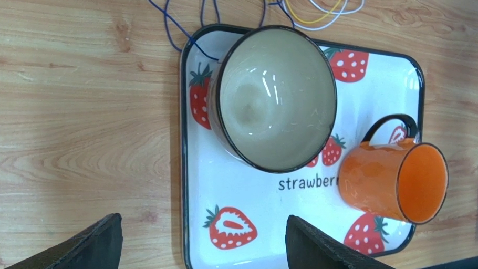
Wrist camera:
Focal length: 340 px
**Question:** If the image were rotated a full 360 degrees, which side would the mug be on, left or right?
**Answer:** Right

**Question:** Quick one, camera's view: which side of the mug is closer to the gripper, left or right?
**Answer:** Left

